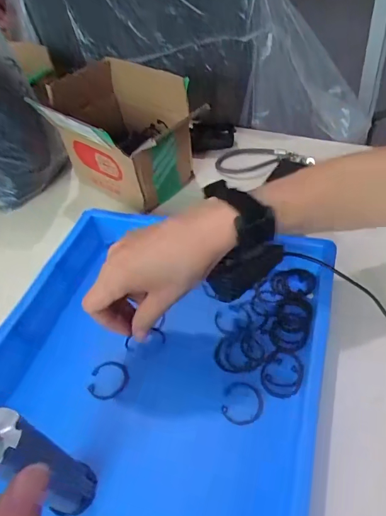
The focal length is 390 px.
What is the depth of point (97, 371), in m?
0.359
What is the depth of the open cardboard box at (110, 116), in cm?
51.9
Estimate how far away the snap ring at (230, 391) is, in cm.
34.0
